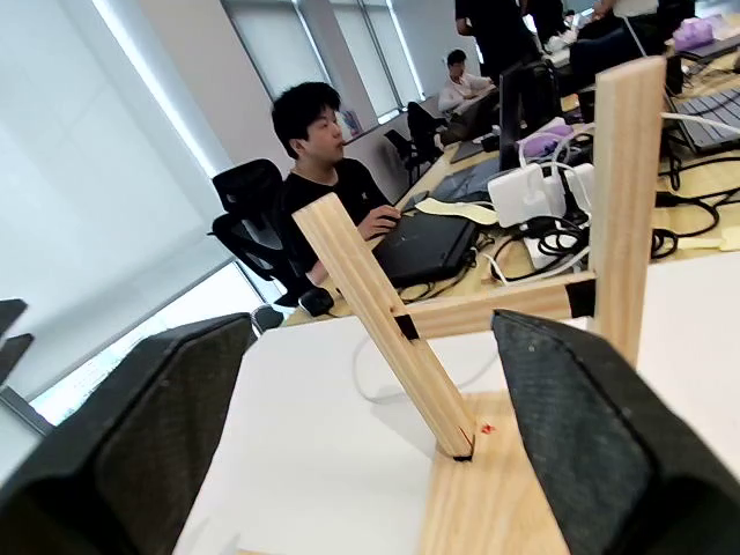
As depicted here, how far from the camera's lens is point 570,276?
0.19 m

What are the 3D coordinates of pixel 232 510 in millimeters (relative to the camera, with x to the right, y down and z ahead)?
(-137, 213, 354)

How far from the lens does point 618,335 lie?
0.18 meters

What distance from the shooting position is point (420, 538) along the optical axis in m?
0.24

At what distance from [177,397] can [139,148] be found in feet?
5.82

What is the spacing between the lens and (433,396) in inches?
10.08

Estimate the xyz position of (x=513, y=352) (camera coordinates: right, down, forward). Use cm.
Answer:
(3.6, 1.3, 8.7)

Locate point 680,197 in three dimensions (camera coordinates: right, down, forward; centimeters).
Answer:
(39.6, -12.9, 44.6)

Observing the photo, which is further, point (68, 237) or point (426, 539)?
point (68, 237)

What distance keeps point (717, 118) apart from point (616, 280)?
2.125 ft

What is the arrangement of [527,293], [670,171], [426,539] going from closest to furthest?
[527,293], [426,539], [670,171]

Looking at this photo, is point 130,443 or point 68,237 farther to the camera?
point 68,237

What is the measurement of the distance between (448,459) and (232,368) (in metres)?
0.24

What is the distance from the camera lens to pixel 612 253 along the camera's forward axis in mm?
165

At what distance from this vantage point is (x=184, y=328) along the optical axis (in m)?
0.08

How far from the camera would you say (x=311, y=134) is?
1070 millimetres

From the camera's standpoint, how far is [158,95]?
4.717ft

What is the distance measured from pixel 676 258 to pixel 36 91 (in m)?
1.81

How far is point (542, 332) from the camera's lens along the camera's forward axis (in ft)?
0.24

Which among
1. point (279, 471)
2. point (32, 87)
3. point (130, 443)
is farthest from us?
point (32, 87)

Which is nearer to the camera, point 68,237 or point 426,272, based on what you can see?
point 426,272

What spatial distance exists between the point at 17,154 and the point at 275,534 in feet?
4.91

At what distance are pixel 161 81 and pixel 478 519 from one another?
5.841ft
